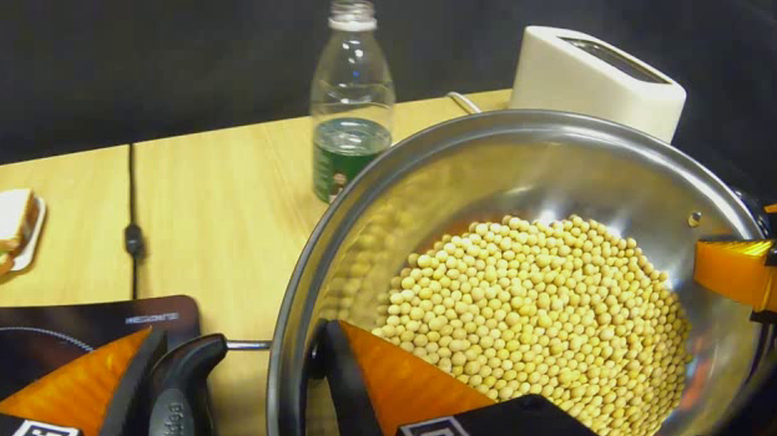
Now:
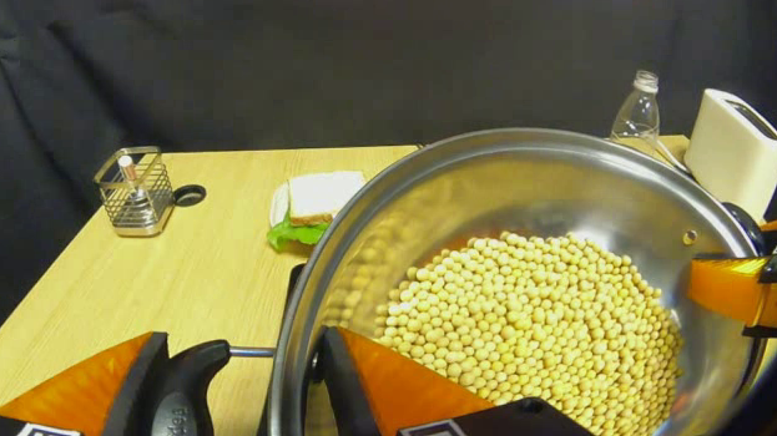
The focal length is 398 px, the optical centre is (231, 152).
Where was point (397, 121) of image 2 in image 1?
[113, 114]
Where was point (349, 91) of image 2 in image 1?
[52, 94]
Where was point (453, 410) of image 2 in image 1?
on the gripper
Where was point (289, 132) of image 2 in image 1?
[10, 147]
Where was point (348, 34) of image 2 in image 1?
[33, 30]
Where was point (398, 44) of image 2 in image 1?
[90, 32]
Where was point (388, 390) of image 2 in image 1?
on the gripper
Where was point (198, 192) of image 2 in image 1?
out of view
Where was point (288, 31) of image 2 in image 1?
out of view
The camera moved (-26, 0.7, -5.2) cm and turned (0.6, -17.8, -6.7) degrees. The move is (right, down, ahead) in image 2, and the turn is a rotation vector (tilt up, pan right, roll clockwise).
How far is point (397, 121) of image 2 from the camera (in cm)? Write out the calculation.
Same point in image 1: (113, 114)
Lens distortion: too large to triangulate
Depth by eye: about 62.4 cm
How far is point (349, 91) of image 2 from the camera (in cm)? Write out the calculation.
Same point in image 1: (52, 94)
Lens distortion: too large to triangulate
Depth by eye: about 61.4 cm
